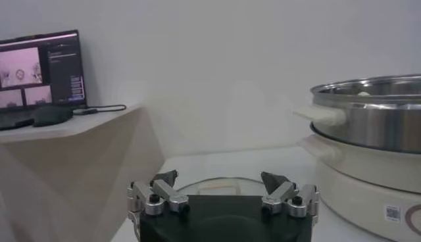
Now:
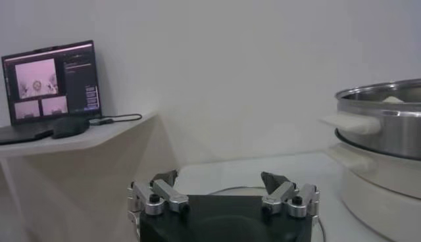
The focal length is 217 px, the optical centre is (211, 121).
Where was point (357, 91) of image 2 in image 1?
[332, 87]
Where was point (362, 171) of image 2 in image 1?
[331, 160]
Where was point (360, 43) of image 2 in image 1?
[341, 40]
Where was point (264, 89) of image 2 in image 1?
[249, 83]
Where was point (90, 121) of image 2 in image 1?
[74, 111]
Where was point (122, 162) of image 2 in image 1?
[107, 153]
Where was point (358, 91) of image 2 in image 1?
[333, 86]
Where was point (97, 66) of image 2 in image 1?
[82, 56]
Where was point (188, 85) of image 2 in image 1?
[174, 78]
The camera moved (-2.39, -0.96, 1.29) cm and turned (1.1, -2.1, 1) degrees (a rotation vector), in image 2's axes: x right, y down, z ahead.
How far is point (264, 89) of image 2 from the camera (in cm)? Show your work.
Match in image 1: (249, 83)
Lens distortion: small
Without the rotation = (249, 83) rotated by (-1.1, 2.1, -1) degrees = (256, 86)
Parallax in x = 256 - 264 = -8 px, too small to triangulate
Depth: about 68.4 cm
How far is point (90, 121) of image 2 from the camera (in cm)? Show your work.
Match in image 1: (74, 111)
Lens distortion: small
Without the rotation = (74, 111) rotated by (-1.1, 2.1, -1) degrees = (85, 118)
Parallax in x = 85 - 90 = -5 px, too small to triangulate
Depth: about 58.8 cm
